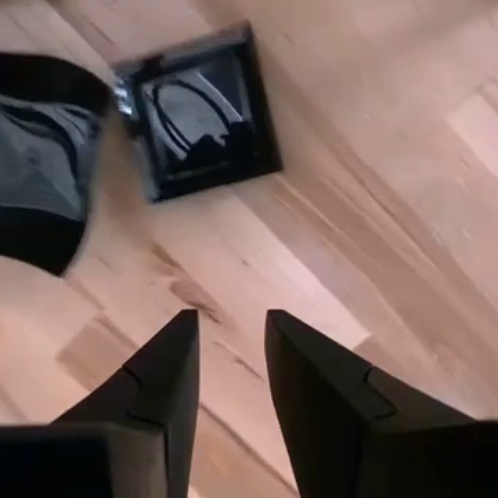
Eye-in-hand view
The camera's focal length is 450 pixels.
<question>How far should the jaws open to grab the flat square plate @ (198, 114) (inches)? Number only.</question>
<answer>2.4</answer>
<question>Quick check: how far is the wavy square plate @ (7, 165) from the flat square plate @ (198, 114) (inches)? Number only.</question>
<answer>3.7</answer>
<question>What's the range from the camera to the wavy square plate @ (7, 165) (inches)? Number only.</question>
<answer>8.3</answer>
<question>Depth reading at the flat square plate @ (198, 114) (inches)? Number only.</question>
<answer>7.7</answer>
